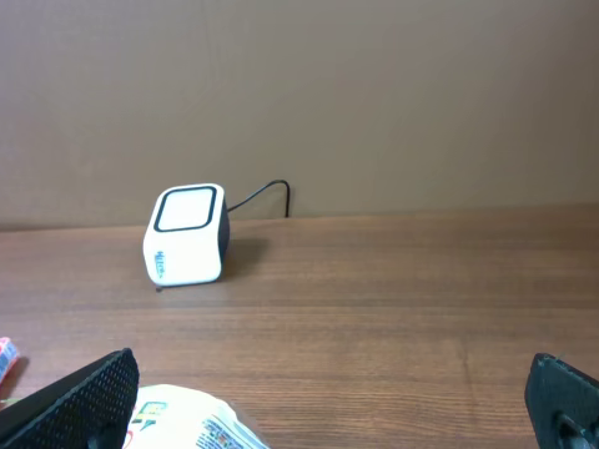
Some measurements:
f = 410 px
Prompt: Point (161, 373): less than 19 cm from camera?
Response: No.

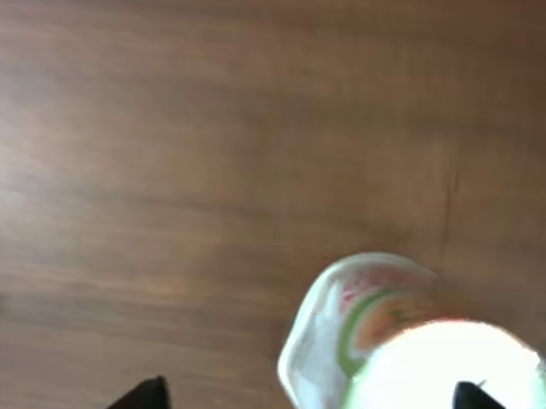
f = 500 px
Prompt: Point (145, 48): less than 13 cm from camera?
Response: No.

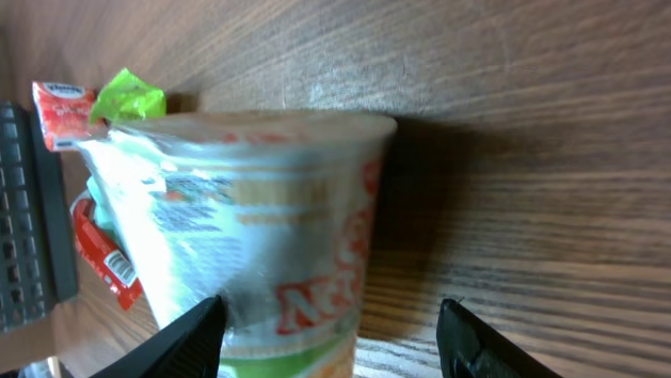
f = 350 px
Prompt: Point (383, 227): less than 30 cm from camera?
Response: Yes.

